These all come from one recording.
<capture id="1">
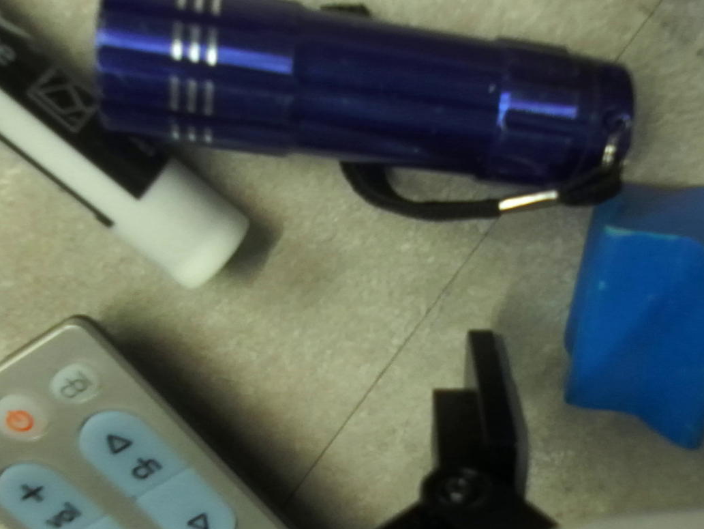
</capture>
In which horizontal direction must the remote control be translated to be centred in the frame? Right.
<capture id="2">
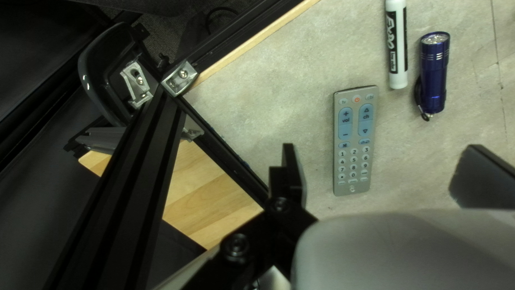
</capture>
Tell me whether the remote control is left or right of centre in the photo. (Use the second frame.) Right.
